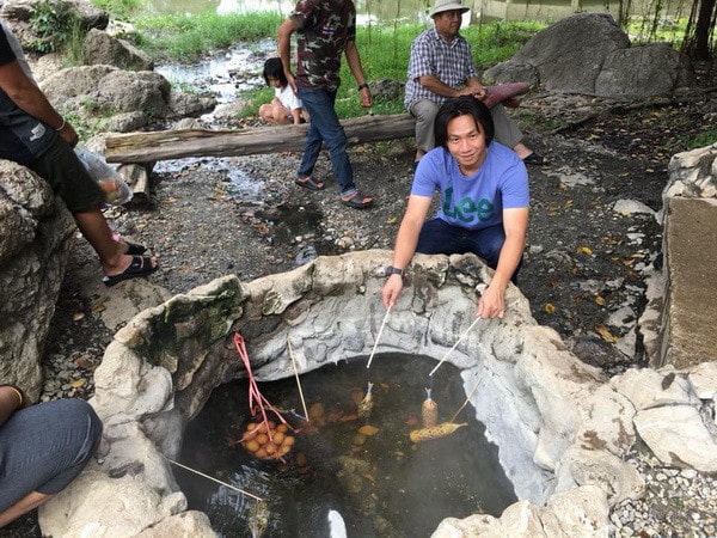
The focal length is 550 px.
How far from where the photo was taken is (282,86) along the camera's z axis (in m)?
5.86

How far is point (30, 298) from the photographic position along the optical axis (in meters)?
3.01

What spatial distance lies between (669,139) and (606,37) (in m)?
2.51

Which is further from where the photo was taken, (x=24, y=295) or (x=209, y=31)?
(x=209, y=31)

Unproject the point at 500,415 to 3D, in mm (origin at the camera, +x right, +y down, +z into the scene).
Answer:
(689, 713, 2662)

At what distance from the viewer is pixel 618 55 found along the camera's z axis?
731cm

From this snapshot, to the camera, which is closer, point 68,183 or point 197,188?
point 68,183

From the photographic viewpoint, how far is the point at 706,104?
21.3ft

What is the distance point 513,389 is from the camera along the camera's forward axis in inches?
101

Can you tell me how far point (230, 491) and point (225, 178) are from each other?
394 cm

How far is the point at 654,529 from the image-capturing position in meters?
1.79

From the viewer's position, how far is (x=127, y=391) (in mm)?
2227

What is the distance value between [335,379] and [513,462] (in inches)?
40.3

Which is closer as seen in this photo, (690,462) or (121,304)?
(690,462)

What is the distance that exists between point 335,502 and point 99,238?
2290mm

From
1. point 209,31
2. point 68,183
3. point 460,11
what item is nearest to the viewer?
point 68,183

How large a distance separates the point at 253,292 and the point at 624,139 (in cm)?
495

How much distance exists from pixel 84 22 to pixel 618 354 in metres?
9.32

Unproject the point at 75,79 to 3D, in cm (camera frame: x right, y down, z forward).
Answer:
(-370, -248, 715)

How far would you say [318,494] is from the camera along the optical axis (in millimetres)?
2371

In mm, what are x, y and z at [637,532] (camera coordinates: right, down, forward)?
(902, 852, 1769)

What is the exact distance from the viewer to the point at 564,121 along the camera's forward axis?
6.46 meters

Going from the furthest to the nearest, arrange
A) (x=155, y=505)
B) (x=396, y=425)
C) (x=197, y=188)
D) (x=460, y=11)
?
(x=197, y=188), (x=460, y=11), (x=396, y=425), (x=155, y=505)
